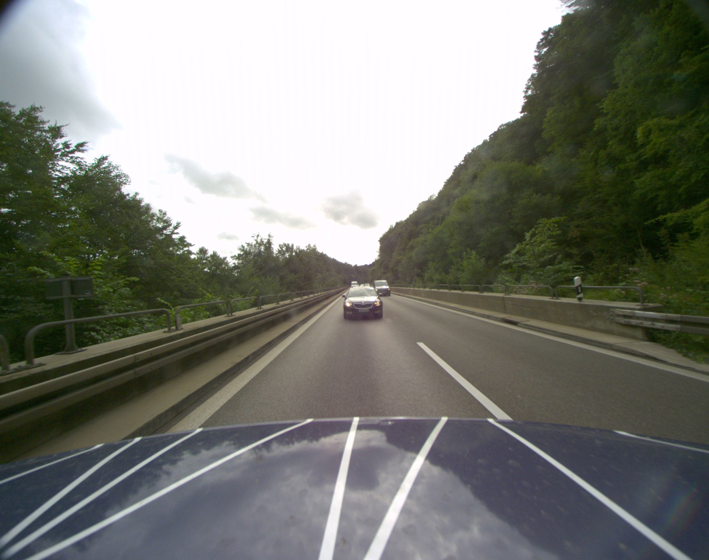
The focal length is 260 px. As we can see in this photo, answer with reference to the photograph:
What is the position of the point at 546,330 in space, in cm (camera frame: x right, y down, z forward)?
(562, 147, 753)

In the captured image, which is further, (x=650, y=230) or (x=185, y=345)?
(x=650, y=230)

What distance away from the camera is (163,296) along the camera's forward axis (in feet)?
54.9

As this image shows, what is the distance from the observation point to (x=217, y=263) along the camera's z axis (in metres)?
38.2

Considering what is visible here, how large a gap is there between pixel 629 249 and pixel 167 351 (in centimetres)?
2402

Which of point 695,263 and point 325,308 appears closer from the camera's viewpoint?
point 695,263

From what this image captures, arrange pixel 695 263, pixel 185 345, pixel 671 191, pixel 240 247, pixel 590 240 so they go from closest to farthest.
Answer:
pixel 185 345 → pixel 695 263 → pixel 671 191 → pixel 590 240 → pixel 240 247

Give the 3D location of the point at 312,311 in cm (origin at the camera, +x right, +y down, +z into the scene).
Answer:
(-247, 187, 1533)

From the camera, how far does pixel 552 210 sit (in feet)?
66.7

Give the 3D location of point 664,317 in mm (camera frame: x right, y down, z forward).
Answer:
(6393, 774, 5294)

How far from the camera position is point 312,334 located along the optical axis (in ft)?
29.2

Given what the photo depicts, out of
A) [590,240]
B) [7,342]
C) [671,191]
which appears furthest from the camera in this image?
[590,240]

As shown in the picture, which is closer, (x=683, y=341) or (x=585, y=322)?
(x=683, y=341)

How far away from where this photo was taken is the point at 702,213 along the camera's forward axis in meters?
10.1

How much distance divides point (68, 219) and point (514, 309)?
1649 cm

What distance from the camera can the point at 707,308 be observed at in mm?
5921

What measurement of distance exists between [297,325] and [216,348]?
15.9 feet

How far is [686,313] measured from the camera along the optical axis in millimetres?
6012

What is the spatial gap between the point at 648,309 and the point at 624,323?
0.85 metres

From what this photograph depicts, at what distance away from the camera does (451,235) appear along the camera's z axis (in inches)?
1376

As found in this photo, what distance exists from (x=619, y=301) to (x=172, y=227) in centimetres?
2110

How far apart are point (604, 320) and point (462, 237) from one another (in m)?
22.2

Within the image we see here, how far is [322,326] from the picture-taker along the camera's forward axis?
10.6m
